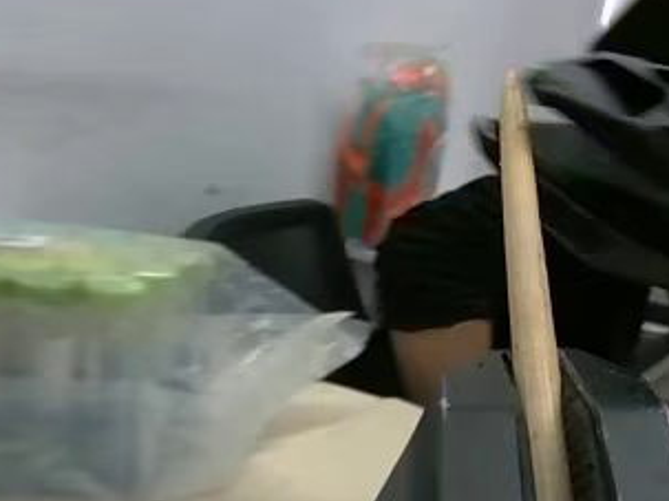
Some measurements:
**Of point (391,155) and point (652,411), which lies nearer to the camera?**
Point (652,411)

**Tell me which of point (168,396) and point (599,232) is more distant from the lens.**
Point (168,396)

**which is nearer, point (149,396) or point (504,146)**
Point (504,146)

